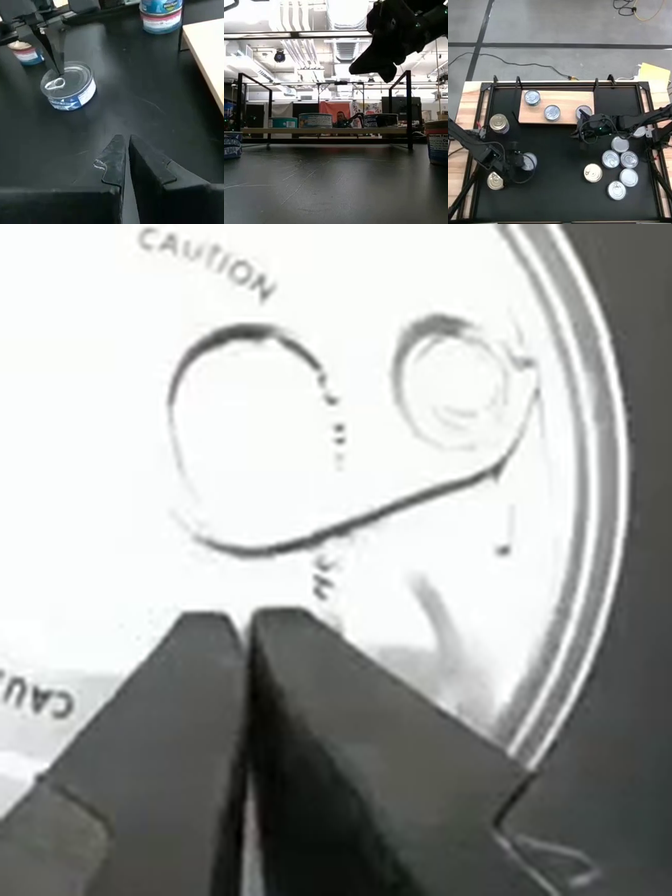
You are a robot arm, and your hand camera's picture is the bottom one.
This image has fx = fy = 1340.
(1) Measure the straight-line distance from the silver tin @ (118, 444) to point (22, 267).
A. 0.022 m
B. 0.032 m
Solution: A. 0.022 m
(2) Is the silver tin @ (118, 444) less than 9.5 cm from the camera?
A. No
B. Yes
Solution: A. No
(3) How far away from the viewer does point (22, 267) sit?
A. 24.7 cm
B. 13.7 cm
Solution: B. 13.7 cm
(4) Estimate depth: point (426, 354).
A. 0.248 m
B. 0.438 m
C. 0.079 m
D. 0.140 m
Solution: D. 0.140 m
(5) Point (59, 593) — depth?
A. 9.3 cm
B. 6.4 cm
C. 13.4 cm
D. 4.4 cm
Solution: C. 13.4 cm
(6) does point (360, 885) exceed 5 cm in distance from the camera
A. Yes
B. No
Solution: A. Yes
